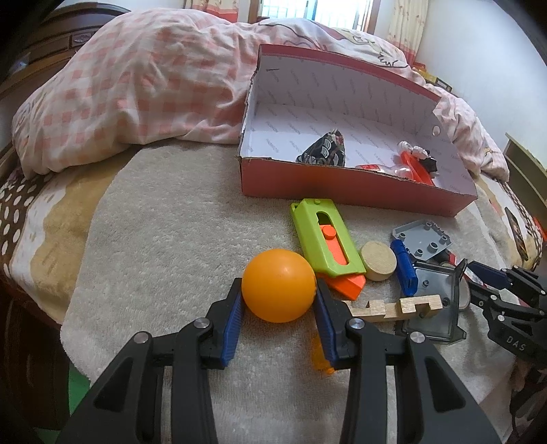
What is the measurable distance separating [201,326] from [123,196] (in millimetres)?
165

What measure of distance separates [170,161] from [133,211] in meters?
0.081

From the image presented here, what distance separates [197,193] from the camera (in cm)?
17.6

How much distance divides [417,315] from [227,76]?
0.313 m

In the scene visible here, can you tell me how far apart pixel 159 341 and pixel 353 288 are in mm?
110

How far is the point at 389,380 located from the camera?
0.088 meters

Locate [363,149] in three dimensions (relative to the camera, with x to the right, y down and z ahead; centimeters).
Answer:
(10.6, -9.9, 23.1)

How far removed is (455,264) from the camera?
0.142 metres

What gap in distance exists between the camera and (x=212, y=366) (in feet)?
0.216

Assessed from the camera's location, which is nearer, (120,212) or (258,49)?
(120,212)

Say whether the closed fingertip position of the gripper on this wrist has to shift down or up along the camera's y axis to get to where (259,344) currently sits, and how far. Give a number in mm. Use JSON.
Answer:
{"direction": "down", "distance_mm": 29}

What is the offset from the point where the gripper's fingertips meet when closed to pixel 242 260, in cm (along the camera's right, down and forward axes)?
(-2.4, -1.4, 0.8)

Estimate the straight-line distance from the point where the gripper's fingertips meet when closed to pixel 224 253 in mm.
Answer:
42

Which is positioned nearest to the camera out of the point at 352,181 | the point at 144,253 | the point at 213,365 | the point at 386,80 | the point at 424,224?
the point at 213,365

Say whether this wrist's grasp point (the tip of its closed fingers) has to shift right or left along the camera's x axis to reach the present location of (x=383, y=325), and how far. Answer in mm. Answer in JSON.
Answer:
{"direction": "right", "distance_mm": 69}

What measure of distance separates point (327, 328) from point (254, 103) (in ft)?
0.795

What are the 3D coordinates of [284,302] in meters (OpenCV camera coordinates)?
(0.003, 0.034, 0.092)

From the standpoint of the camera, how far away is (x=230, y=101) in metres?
0.226

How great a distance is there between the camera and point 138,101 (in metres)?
0.180

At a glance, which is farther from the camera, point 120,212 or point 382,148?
point 382,148

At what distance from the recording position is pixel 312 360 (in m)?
0.099

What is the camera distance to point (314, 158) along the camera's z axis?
0.569 ft

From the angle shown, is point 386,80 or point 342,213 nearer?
point 342,213

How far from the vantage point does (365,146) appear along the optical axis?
0.769ft

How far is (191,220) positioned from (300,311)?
109 millimetres

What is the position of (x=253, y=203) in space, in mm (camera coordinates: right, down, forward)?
(-21, -22, 175)

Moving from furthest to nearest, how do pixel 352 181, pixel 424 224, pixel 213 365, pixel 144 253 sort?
pixel 424 224 > pixel 352 181 > pixel 144 253 > pixel 213 365
